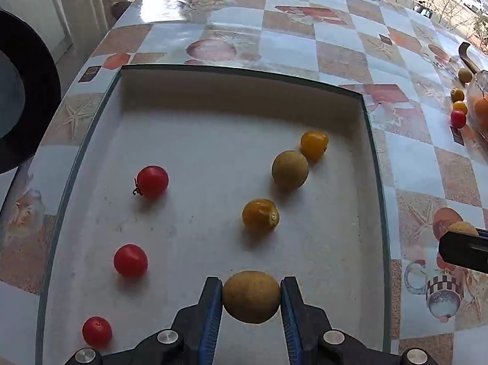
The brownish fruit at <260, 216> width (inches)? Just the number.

0.9

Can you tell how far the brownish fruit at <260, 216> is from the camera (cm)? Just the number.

17.0

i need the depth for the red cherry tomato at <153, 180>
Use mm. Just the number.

172

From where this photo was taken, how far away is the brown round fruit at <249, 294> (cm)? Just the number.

10.6

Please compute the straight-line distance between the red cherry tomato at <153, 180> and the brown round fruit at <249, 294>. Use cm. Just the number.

10.7

